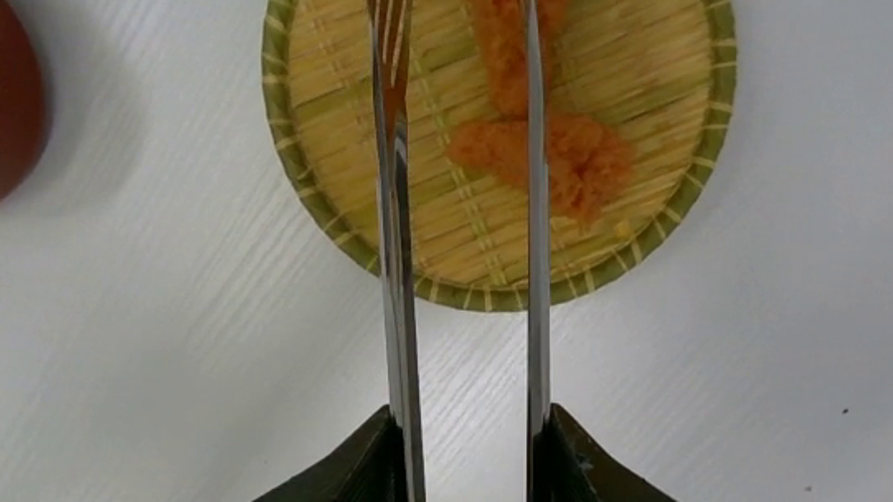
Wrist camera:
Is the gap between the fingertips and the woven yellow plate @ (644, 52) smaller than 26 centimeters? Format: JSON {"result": true}
